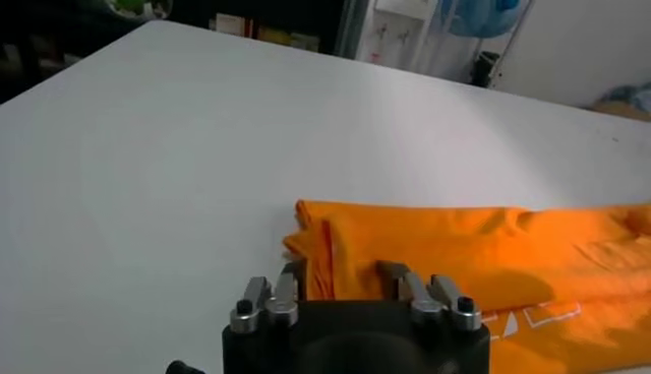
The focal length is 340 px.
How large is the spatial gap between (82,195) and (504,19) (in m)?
1.64

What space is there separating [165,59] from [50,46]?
5.945ft

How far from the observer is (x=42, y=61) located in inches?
66.79

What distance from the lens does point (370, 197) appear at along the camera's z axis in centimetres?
31.9

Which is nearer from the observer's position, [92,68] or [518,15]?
[92,68]

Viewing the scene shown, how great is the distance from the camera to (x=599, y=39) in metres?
1.88

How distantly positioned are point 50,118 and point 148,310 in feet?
0.78

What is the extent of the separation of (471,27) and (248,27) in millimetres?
1055

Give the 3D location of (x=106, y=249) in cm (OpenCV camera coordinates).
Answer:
(-14.1, 3.7, 21.4)

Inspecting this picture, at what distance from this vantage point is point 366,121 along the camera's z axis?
449 mm

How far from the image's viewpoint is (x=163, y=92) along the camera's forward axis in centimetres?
39.3

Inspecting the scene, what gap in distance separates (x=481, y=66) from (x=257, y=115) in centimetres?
179.1

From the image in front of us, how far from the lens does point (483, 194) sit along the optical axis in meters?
0.37

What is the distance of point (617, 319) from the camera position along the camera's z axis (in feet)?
0.86

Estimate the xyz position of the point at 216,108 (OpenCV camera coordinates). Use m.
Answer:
(-0.128, -0.099, 0.392)

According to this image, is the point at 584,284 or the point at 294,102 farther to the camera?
the point at 294,102

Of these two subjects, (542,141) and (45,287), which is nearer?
(45,287)

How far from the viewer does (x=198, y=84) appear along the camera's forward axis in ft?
1.41

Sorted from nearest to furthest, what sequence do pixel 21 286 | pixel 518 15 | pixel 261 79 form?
pixel 21 286
pixel 261 79
pixel 518 15

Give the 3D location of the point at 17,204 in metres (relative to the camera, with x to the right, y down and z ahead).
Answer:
(-0.210, 0.008, 0.227)

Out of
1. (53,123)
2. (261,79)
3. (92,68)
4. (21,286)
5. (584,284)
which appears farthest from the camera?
(261,79)

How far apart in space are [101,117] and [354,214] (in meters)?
0.27

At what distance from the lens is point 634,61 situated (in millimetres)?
1973
